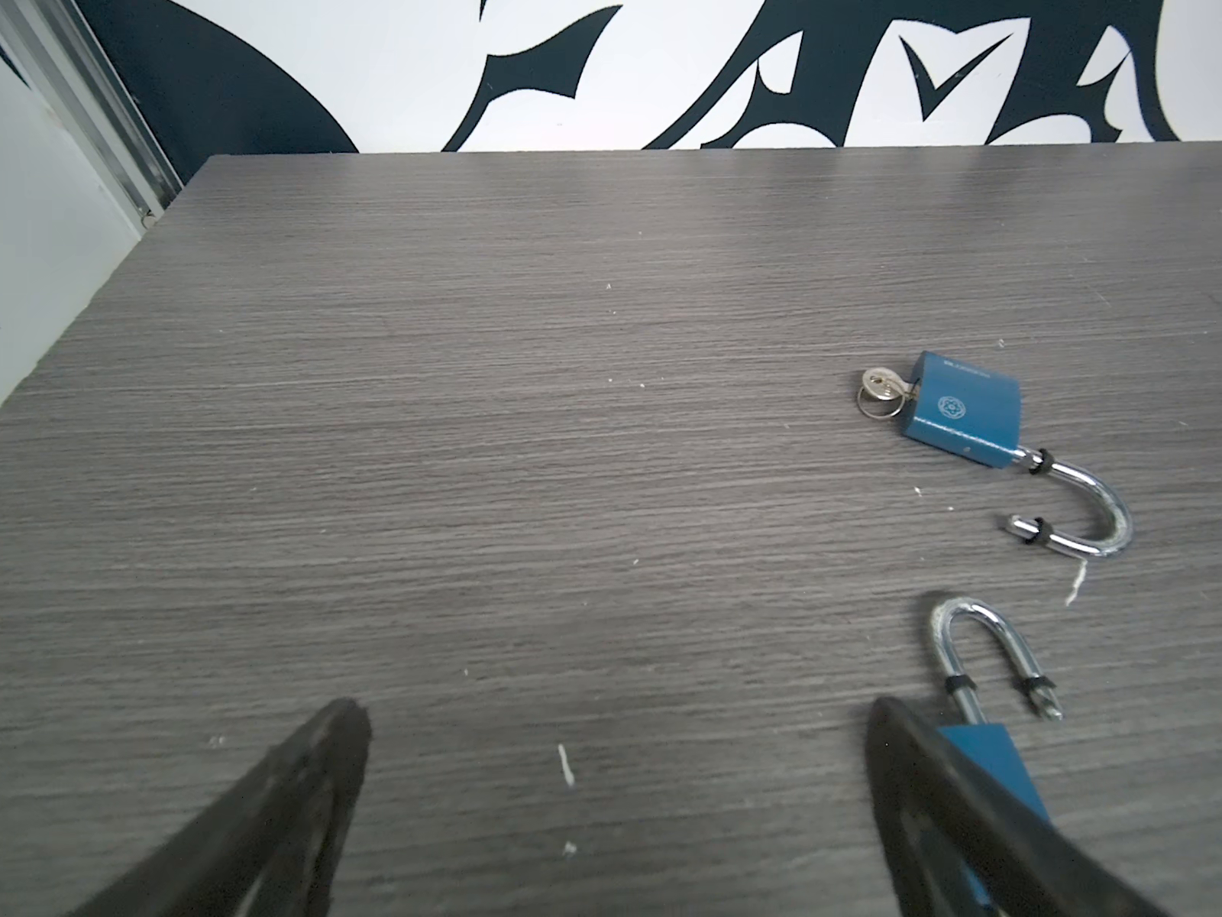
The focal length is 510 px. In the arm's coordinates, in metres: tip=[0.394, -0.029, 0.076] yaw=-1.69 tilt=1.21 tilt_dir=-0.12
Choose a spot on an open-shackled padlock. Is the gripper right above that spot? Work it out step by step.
Open-shackled padlock: at (958, 406)
Going straight down, the gripper lands at: (602, 803)
Gap right in the image ≈ 0.147 m
Gap up in the image ≈ 0.124 m
Image right, in the arm's axes = (cos(yaw), sin(yaw)) = (cos(-1.69), sin(-1.69)) = (-0.119, -0.993)
Image up, in the arm's axes = (-sin(yaw), cos(yaw)) = (0.993, -0.119)
Move = gap right × image right + gap up × image up = 0.147 × (-0.119, -0.993) + 0.124 × (0.993, -0.119) = (0.106, -0.161) m
Goal = tip + move = (0.394, -0.029) + (0.106, -0.161) = (0.500, -0.190) m
Distance to move = √(0.106² + (-0.161)²) = 0.193 m
Lined up (within 0.02 m)? 0.193 ≥ 0.02, so no
